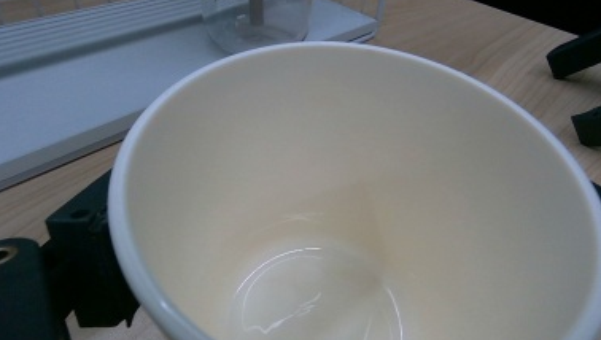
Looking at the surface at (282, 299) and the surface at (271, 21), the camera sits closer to the surface at (282, 299).
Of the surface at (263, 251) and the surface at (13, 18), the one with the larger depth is the surface at (13, 18).
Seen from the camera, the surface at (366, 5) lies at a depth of 37.4 centimetres.
